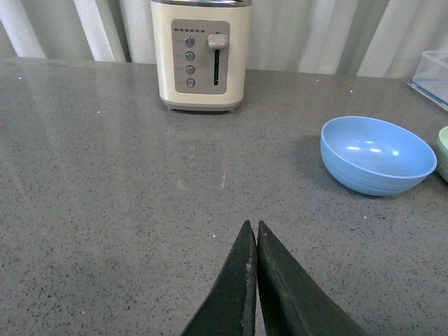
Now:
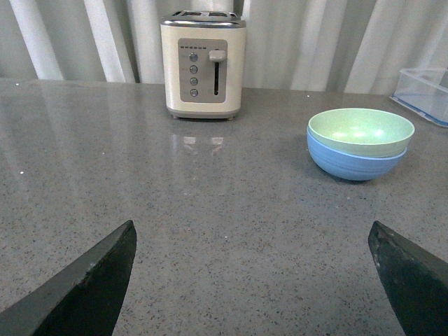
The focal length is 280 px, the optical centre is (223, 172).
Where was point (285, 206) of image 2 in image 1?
[295, 228]
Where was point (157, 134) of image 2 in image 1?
[150, 130]
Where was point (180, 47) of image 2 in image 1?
[174, 29]
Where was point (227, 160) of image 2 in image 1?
[228, 165]
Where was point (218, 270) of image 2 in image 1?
hidden
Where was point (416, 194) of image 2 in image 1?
[440, 213]
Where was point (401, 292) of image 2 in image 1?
on the gripper
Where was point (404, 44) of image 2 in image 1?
[429, 21]
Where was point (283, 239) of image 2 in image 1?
hidden
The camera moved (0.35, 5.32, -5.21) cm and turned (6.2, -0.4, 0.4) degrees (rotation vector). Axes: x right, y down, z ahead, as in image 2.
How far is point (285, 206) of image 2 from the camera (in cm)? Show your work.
In image 1: (295, 228)
Lens distortion: small
Corrected for the turn = (295, 228) rotated by (-6.2, 0.4, -0.4) degrees = (300, 260)
Disparity in y = 260 - 206 = 54 px
Pixels from centre = 260 - 172 = 88 px
Depth = (focal length · move down - pixels from centre · move ahead) / disparity = (280 · 5.32 - 88 · (-5.21)) / 54 = (1489.6 - (-458.48)) / 54 = 1948.08 / 54 = 36.1 cm
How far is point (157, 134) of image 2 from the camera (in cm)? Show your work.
In image 1: (150, 130)
Lens distortion: small
Corrected for the turn = (150, 130) rotated by (-6.2, 0.4, -0.4) degrees = (153, 161)
Disparity in y = 161 - 134 = 27 px
Pixels from centre = 161 - 172 = -11 px
Depth = (focal length · move down - pixels from centre · move ahead) / disparity = (280 · 5.32 - (-11) · (-5.21)) / 27 = (1489.6 - 57.31) / 27 = 1432.29 / 27 = 53.0 cm
